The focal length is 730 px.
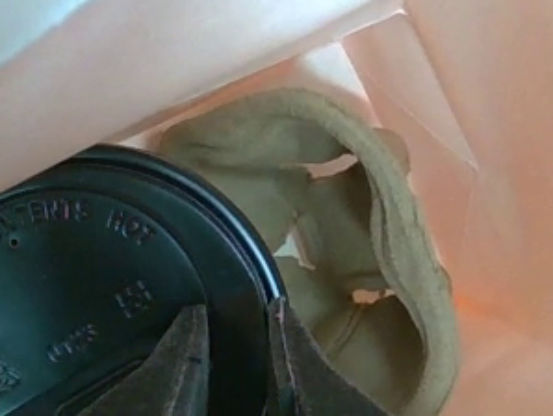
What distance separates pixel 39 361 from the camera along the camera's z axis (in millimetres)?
150

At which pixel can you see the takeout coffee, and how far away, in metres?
(71, 316), 0.152 metres

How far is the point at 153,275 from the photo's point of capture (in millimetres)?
150

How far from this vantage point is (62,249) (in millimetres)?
152

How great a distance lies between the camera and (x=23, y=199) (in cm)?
15.2

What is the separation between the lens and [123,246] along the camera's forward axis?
0.150 m

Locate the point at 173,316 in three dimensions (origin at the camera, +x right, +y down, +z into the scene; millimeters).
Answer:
(-21, 22, 149)

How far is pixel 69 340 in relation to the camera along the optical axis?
0.151 meters

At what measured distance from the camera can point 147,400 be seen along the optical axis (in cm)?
9.4

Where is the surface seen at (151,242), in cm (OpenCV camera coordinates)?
(-2.6, 0.7, 14.9)

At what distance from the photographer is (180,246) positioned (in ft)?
0.488
